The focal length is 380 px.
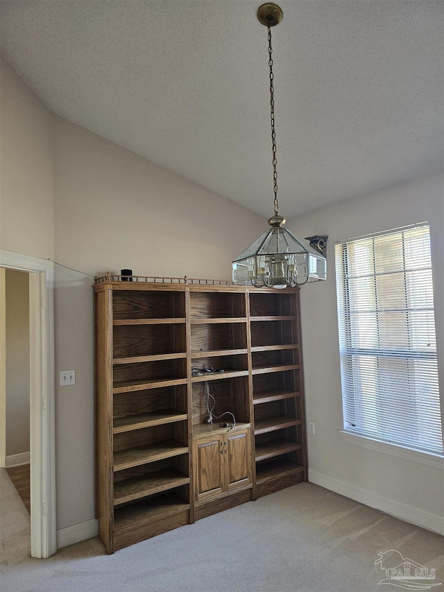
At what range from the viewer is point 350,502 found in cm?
320

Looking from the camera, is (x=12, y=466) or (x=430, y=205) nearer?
(x=430, y=205)

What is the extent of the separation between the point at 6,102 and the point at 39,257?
38.3 inches

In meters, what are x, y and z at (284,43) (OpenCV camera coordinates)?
(0.31, -1.26, 1.87)

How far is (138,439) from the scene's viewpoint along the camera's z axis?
121 inches

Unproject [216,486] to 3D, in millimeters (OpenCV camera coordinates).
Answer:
(-48, 1566, 3086)

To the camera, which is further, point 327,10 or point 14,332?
point 14,332

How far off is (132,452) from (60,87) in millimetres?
2651

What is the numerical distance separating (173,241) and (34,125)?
4.48 ft

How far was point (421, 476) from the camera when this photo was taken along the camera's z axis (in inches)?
110

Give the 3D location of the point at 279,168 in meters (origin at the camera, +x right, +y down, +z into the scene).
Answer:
(0.47, -1.02, 3.03)

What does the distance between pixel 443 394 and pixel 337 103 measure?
2108mm

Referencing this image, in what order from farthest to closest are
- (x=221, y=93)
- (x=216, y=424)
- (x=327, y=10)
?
(x=216, y=424)
(x=221, y=93)
(x=327, y=10)

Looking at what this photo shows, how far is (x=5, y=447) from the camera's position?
14.1 feet

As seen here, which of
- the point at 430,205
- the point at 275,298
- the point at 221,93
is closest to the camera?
the point at 221,93

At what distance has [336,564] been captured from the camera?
2393 mm

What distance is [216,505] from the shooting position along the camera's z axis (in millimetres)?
3105

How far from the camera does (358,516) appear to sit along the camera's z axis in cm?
296

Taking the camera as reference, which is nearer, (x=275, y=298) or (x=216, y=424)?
(x=216, y=424)

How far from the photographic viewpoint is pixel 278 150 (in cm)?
279

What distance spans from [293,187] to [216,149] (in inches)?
31.4

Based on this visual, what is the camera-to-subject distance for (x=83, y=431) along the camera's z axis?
112 inches

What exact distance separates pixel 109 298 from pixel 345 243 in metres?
2.10
